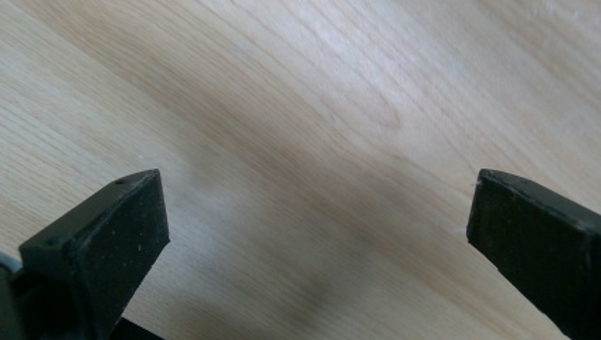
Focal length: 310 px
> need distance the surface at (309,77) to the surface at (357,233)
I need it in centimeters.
5.8cm
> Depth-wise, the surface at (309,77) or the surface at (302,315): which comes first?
The surface at (309,77)
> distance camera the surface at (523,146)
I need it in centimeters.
10.8cm
